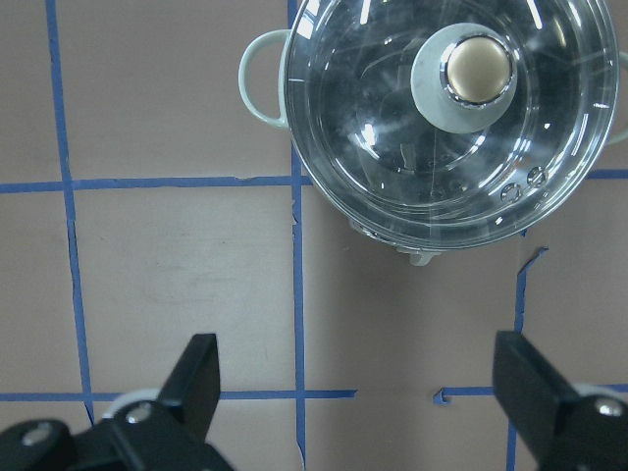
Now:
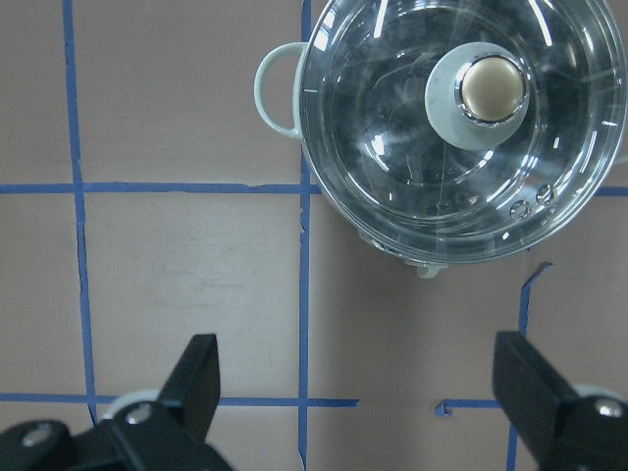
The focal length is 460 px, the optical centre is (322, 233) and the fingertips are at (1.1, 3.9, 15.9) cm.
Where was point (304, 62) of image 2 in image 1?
[288, 49]
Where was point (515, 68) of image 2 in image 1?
[501, 47]
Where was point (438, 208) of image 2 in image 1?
[430, 195]
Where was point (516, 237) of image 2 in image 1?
[509, 222]
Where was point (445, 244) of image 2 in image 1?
[439, 231]
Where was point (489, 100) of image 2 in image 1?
[476, 81]
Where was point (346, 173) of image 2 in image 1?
[336, 162]
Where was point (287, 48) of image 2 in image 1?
[271, 36]
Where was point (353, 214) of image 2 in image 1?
[344, 204]
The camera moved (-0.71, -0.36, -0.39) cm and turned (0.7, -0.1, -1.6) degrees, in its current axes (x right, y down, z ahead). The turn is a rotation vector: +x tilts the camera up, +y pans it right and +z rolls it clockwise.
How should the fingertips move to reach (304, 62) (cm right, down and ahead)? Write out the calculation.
Same point in image 1: (288, 49)
Lens distortion: small
Without the rotation = (288, 49) rotated by (-0.7, 0.1, 1.6) degrees = (294, 55)
Shift in x = 294 − 304 = -10 px
Pixels from centre = 294 − 322 = -28 px
Depth = (focal length × move right − pixels from centre × move ahead) / shift = (460 × (-0.71) − (-28) × (-0.39)) / (-10) = (-326.6 − 10.92) / (-10) = -337.52 / (-10) = 33.8 cm
Right of the camera = (x − centre x) × depth / focal length = (304 − 322) × 33.8 / 460 = -1.3 cm
Down from the camera = (y − centre y) × depth / focal length = (62 − 233) × 33.8 / 460 = -12.6 cm
From the fingertips = (right, down, depth) − fingertips = (-1.3, -12.6, 33.8) − (1.1, 3.9, 15.9) = (-2.4, -16.5, 17.9) cm
Is that point where the fingertips would close? no
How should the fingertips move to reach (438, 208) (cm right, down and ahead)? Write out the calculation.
Same point in image 1: (430, 195)
Lens distortion: small
Without the rotation = (430, 195) rotated by (-0.7, 0.1, 1.6) degrees = (432, 204)
Shift in x = 432 − 438 = -6 px, too small to triangulate
Depth by eye ≈ 40.5 cm
Right of the camera = (x − centre x) × depth / focal length = (438 − 322) × 40.5 / 460 = 10.2 cm
Down from the camera = (y − centre y) × depth / focal length = (208 − 233) × 40.5 / 460 = -2.2 cm
From the fingertips = (right, down, depth) − fingertips = (10.2, -2.2, 40.5) − (1.1, 3.9, 15.9) = (9.1, -6.1, 24.6) cm
Is that point where the fingertips would close? no
